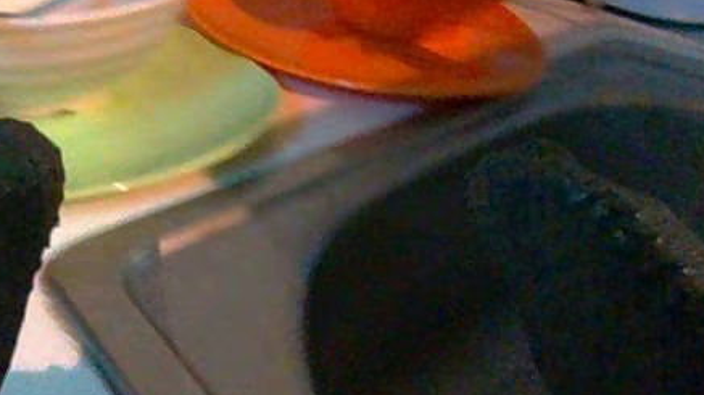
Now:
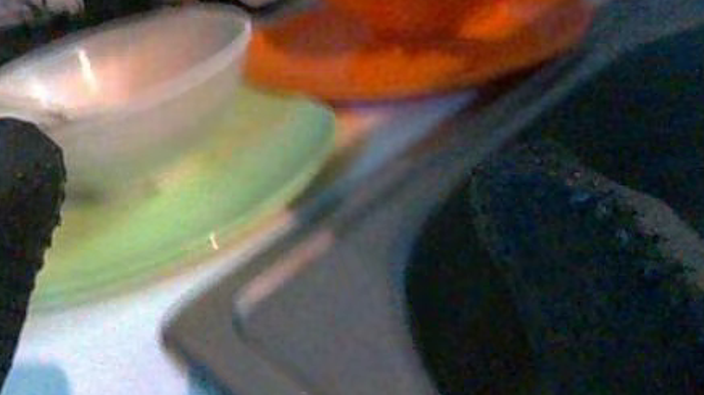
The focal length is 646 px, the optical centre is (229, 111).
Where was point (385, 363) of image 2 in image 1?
[273, 360]
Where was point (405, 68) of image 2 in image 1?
[357, 61]
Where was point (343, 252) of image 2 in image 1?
[256, 231]
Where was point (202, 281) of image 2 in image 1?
[102, 223]
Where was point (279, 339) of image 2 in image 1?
[170, 306]
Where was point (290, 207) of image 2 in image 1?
[211, 170]
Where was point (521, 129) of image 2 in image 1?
[454, 156]
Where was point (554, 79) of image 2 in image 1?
[497, 117]
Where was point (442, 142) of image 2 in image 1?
[377, 147]
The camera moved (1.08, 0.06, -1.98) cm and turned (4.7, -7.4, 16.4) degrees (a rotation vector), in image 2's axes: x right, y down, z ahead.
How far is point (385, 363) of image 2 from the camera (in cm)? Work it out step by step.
Same point in image 1: (273, 360)
Lens distortion: small
Without the rotation = (273, 360) rotated by (-4.7, 7.4, -16.4) degrees = (441, 393)
Disparity in x = 441 - 385 = 56 px
Pixels from centre = 441 - 229 = 212 px
Depth = (focal length * move right - pixels from centre * move ahead) / disparity = (646 * 1.08 - 212 * (-1.98)) / 56 = (697.68 - (-419.76)) / 56 = 1117.44 / 56 = 20.0 cm
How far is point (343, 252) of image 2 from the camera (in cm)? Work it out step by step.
Same point in image 1: (256, 231)
Lens distortion: small
Without the rotation = (256, 231) rotated by (-4.7, 7.4, -16.4) degrees = (383, 264)
Disparity in x = 383 - 343 = 40 px
Pixels from centre = 383 - 229 = 154 px
Depth = (focal length * move right - pixels from centre * move ahead) / disparity = (646 * 1.08 - 154 * (-1.98)) / 40 = (697.68 - (-304.92)) / 40 = 1002.6 / 40 = 25.1 cm
